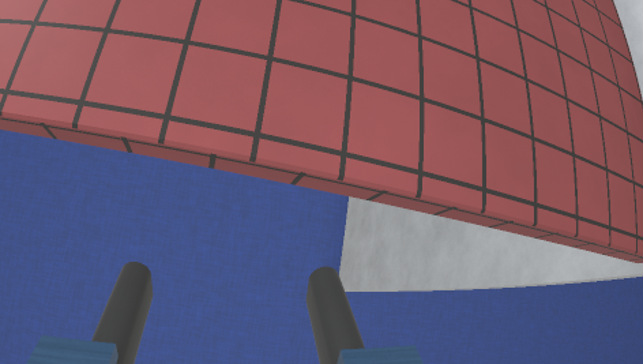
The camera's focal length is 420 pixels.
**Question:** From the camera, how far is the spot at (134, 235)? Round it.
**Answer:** ~103 cm

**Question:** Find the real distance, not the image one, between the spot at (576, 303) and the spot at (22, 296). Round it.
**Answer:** ~196 cm

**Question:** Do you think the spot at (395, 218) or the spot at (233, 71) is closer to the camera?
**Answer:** the spot at (233, 71)

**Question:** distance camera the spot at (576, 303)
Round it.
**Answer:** ~146 cm

